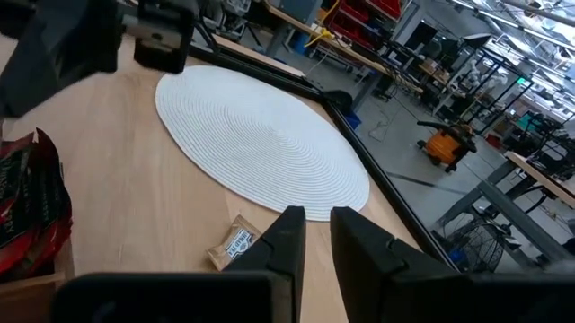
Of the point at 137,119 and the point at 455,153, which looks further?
the point at 455,153

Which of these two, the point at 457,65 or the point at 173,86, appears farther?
the point at 457,65

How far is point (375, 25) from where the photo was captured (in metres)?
4.431

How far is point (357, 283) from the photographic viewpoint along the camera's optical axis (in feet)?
0.251

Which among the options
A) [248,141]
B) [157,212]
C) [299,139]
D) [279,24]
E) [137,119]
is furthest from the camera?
[279,24]

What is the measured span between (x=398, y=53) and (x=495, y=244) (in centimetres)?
394.0

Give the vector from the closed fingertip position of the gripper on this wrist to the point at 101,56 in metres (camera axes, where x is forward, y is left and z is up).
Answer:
(0.064, 0.123, 0.082)

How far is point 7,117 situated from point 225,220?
0.190 meters

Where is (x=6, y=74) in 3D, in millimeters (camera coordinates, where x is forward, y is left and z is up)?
(122, 119, 37)

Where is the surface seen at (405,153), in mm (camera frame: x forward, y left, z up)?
(3456, -1386, 108)

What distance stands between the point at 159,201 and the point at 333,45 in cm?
229.2

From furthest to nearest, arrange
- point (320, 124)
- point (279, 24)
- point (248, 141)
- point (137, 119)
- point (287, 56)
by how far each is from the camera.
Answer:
point (287, 56)
point (279, 24)
point (320, 124)
point (248, 141)
point (137, 119)

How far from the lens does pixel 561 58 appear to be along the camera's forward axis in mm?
4178

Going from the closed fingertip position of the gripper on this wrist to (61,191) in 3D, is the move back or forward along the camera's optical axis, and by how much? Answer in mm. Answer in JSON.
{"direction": "forward", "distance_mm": 48}

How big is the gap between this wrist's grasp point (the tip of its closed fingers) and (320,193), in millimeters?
298

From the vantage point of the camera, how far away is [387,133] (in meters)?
3.709

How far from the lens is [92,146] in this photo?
0.273 m

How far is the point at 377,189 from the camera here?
0.510m

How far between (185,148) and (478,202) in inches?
107.91

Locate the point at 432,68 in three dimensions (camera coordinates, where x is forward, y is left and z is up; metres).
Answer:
(4.757, -2.360, 1.554)

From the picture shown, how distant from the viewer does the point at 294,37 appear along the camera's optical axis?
3954mm

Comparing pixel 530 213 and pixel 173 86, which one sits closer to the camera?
pixel 173 86

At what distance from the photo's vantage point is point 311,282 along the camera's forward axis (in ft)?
0.930

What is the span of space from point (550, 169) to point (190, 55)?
9.193 feet

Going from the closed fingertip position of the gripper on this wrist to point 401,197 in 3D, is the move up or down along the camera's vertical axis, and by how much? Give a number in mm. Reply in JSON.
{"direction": "down", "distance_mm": 41}

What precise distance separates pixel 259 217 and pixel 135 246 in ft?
0.414

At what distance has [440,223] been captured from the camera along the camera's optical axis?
97.35 inches
